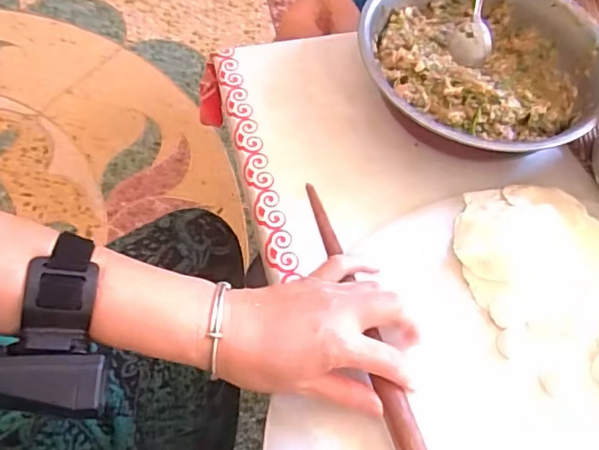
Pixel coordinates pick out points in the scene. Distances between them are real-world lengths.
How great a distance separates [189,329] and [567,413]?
28.2 cm

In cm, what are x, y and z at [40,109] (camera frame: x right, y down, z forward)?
(-59.8, -27.0, 130.1)

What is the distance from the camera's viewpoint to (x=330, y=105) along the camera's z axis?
551 mm

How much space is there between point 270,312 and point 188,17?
130.7 cm

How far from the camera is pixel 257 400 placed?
0.987 metres

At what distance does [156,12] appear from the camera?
1489mm

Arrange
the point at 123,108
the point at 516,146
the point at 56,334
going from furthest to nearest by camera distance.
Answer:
the point at 123,108 → the point at 516,146 → the point at 56,334

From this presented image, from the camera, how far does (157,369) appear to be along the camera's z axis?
1.662ft

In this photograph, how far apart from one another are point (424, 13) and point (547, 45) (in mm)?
141

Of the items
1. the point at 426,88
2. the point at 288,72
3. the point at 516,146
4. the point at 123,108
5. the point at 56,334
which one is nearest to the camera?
the point at 56,334

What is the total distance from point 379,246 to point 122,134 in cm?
97.6

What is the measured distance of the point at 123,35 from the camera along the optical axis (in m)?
1.451

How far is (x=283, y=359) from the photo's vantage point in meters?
0.344

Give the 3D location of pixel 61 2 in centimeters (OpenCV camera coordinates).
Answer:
(-63.1, -59.1, 148.1)

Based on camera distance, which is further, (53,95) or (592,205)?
(53,95)

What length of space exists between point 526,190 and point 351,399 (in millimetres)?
257

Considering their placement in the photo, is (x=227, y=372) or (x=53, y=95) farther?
(x=53, y=95)

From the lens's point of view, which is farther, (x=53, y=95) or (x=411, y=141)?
(x=53, y=95)

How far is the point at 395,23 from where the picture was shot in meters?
0.554

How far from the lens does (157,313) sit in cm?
33.2

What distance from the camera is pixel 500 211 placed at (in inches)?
18.01

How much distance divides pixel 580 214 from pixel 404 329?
0.213 m

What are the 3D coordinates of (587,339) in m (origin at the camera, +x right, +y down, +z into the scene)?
(0.230, 0.091, 0.413)
